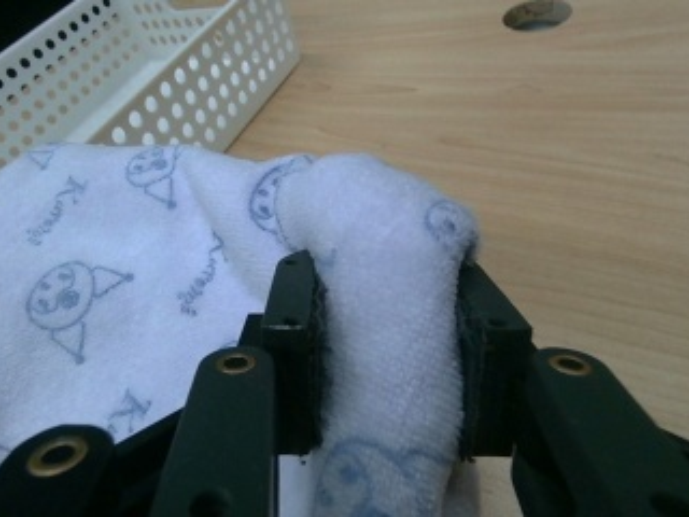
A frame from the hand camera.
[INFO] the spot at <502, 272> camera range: 227 millimetres
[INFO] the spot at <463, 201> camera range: 261 millimetres
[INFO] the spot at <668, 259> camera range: 210 millimetres
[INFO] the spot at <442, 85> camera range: 335 millimetres
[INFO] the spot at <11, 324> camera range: 125 millimetres
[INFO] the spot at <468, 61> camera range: 346 millimetres
